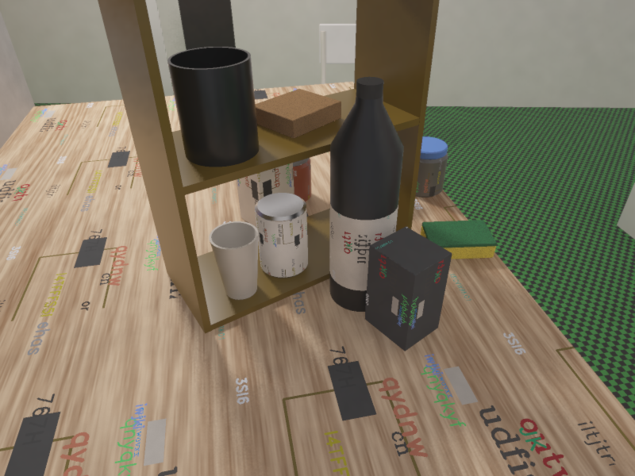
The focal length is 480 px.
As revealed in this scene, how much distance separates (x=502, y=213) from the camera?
2547mm

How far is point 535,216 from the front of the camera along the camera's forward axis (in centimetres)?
251.8

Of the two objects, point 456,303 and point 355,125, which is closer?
point 355,125

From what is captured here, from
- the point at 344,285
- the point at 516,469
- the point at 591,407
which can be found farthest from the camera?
the point at 344,285

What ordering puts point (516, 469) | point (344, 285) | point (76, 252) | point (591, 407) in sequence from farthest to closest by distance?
point (76, 252), point (344, 285), point (591, 407), point (516, 469)

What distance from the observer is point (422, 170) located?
2.922ft

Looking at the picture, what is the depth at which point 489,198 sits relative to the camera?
267.3cm

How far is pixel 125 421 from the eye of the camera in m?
0.541

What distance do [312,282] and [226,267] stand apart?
0.139m

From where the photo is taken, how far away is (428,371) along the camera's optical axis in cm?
59.1

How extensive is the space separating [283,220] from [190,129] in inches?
7.16

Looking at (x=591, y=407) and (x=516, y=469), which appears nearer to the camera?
(x=516, y=469)

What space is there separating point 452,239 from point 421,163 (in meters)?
0.184

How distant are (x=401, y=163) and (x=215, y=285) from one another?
32.8 cm

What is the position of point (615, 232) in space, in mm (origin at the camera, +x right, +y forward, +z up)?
(1488, 2398, 30)

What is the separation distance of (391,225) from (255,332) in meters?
0.232

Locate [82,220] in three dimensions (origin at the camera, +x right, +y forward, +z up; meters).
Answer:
(-0.431, 0.880, 0.033)

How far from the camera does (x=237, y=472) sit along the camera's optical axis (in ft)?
1.612

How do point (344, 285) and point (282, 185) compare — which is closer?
point (344, 285)

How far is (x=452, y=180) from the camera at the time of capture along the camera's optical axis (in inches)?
112.11

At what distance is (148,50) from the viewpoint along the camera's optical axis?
17.14 inches

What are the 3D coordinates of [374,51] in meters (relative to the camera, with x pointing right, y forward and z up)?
(0.084, 0.708, 0.276)

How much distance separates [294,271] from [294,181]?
0.727 ft
